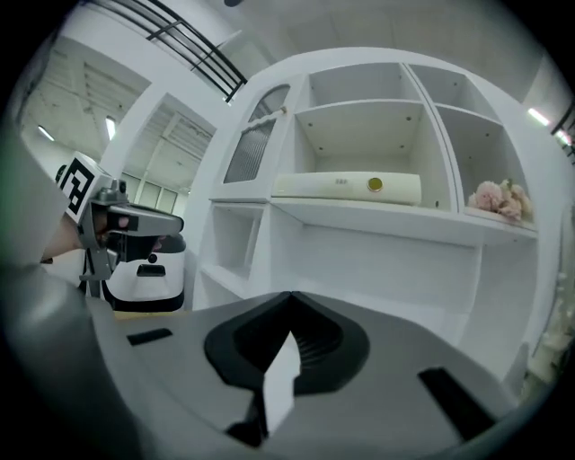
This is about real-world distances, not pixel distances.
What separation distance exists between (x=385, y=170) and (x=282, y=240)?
443 mm

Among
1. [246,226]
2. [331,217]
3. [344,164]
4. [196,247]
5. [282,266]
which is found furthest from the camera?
[196,247]

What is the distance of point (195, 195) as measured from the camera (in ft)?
3.687

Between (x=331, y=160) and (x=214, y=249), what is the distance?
0.587m

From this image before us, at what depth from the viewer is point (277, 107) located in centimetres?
39.6

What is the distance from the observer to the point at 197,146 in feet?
6.049

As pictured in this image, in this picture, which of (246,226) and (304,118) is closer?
(304,118)

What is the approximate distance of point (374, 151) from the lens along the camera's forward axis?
0.416 meters

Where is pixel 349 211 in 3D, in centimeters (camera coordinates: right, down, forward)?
(12.4, -3.1, 26.4)

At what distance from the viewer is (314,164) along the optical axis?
532 mm

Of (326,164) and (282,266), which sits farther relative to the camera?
(326,164)

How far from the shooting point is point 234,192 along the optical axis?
38.6 cm

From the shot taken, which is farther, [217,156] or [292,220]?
[217,156]

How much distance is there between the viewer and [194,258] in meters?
0.900

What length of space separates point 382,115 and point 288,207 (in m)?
0.376

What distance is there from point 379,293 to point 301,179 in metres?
0.415

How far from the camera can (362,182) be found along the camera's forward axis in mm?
229

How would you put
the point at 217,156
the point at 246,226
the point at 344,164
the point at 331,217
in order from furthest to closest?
the point at 217,156, the point at 246,226, the point at 344,164, the point at 331,217

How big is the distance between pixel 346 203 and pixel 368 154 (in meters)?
0.362

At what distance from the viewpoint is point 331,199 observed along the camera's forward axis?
10.31 inches

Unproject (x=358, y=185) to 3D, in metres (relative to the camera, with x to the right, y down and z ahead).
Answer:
(0.129, -0.077, 0.233)

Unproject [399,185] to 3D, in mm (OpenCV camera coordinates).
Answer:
(193, -72, 195)

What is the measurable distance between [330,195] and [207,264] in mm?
482
